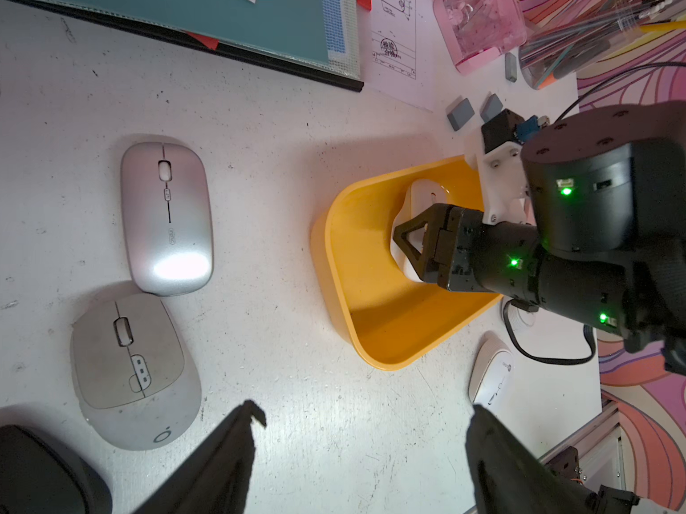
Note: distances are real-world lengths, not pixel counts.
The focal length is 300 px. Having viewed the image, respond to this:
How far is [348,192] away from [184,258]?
13.7 centimetres

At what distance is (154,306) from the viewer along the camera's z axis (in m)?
0.23

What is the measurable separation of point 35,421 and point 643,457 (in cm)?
97.4

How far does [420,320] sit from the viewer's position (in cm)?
34.3

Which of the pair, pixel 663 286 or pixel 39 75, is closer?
pixel 663 286

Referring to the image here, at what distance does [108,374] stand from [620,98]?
96.9 cm

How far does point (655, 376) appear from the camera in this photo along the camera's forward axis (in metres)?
0.57

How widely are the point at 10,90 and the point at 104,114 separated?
0.160 feet

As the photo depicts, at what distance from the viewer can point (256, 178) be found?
28.3 centimetres

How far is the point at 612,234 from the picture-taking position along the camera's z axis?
0.15m

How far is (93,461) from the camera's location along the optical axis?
223 mm

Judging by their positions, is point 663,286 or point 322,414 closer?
point 663,286

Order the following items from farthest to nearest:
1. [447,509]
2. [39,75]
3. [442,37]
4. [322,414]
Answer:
[442,37]
[447,509]
[322,414]
[39,75]

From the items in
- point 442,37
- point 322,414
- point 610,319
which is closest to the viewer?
point 610,319

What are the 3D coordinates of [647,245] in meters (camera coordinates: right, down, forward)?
(0.153, -0.005, 0.141)

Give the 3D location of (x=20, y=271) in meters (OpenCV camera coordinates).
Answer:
(-0.213, 0.009, 0.210)

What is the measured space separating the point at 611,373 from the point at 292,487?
74.0cm

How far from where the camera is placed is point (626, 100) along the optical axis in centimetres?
61.9

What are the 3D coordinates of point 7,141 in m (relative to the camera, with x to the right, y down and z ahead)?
(-0.221, -0.072, 0.210)

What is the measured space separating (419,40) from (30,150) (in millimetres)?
408

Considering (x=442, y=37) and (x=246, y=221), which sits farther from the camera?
(x=442, y=37)

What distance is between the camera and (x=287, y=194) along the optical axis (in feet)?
0.97

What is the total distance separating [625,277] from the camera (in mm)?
159
